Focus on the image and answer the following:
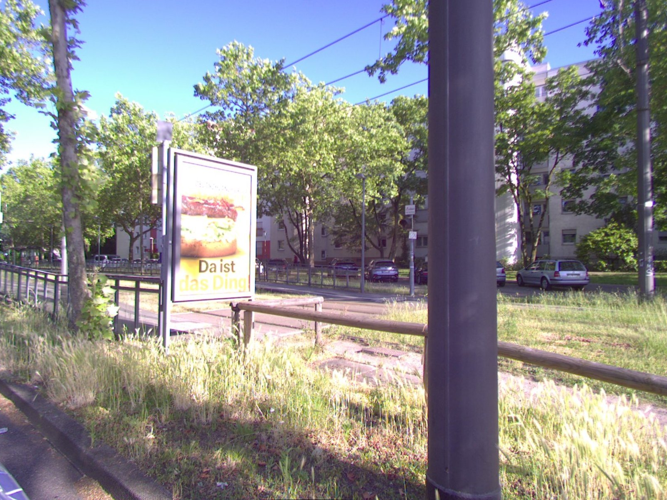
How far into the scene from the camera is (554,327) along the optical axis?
28.0 ft

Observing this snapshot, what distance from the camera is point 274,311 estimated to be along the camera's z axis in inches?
425

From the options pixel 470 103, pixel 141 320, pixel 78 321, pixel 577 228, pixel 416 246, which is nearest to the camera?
pixel 470 103

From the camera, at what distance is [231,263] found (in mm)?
5846

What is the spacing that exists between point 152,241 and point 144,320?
2902 inches

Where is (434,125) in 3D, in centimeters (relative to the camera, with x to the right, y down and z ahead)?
(50, -61, 211)

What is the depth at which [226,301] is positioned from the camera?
19.2 feet

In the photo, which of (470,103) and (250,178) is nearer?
(470,103)

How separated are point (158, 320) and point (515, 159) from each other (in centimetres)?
3380

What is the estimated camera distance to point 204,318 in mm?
9530

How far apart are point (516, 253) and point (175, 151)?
37800mm

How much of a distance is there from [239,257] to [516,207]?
3746 centimetres

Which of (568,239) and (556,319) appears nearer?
(556,319)

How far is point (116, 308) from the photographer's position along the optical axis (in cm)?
534

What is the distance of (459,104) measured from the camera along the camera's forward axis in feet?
6.50

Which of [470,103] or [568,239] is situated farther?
[568,239]

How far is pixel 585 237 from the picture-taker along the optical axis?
117 ft

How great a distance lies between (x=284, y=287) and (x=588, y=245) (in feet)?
89.4

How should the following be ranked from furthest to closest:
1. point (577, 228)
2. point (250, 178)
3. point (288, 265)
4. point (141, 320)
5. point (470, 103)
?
1. point (577, 228)
2. point (288, 265)
3. point (141, 320)
4. point (250, 178)
5. point (470, 103)

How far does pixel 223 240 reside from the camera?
5800 mm

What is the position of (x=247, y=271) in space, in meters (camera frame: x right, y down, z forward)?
(-1.28, 0.32, 6.11)

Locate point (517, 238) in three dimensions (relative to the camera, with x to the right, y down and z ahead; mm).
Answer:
(16452, -997, 38487)

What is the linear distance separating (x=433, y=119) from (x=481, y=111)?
23 centimetres
